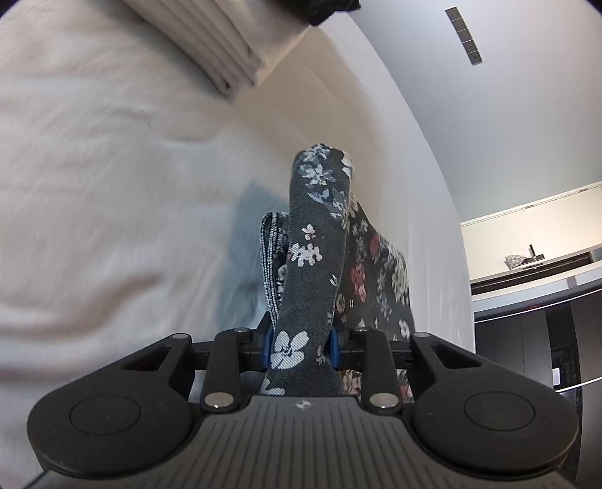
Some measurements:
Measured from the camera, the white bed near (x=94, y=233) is 10 cm away.
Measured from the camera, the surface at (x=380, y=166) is 43 cm away.
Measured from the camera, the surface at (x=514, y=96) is 141 cm away.
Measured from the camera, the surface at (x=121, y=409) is 5 cm away.
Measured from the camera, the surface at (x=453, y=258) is 89 cm away.
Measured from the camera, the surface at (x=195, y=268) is 14 cm away.
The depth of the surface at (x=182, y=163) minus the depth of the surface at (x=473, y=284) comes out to -193 cm.
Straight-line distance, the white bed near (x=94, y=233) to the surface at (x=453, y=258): 100 cm.
